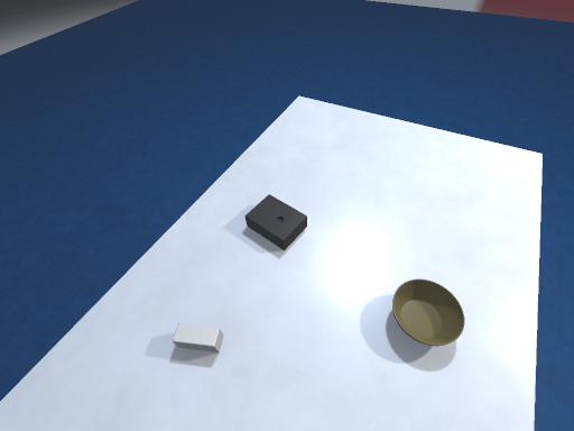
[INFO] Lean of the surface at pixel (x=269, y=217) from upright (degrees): 90 degrees
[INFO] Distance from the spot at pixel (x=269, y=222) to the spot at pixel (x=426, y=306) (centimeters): 24.9 cm
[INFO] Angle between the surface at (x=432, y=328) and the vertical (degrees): 89 degrees
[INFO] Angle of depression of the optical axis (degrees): 50 degrees
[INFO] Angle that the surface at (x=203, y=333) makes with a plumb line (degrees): 90 degrees
